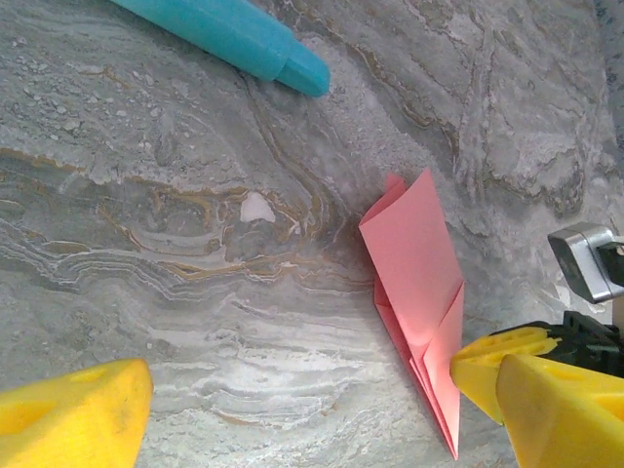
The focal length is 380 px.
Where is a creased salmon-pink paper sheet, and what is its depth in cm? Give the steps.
Location: (419, 282)
Opposite edges: (387, 187), (458, 420)
Apparent size = √((458 − 387)² + (420 − 187)²) = 244 px
True size ≈ 18.4 cm
Distance from the camera = focal length × true size ÷ apparent size = 380 × 18.4 ÷ 244 = 28.7 cm
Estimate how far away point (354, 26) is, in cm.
28.2
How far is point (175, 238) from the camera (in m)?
0.192
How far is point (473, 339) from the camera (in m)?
0.314
